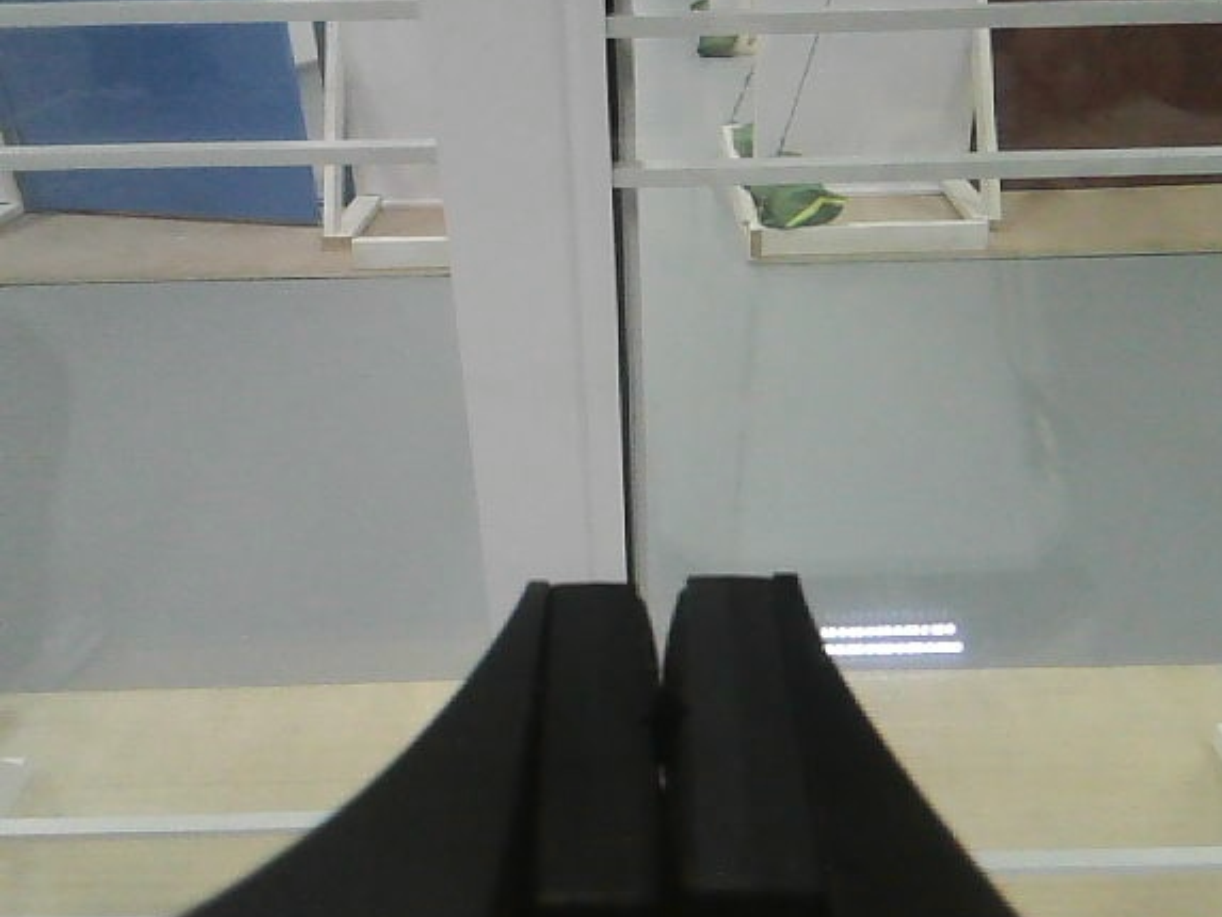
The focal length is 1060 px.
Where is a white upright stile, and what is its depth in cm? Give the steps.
Location: (536, 239)
Endpoints: (450, 272), (612, 264)
Span in pixels = sqrt((612 - 450)^2 + (272 - 264)^2) = 162 px
Real span: about 8.0 cm
Distance from the camera = focal length * real span / span in pixels = 1060 * 8.0 / 162 = 52.3 cm
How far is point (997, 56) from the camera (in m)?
0.478
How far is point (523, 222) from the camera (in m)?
0.507
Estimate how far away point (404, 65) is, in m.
0.490
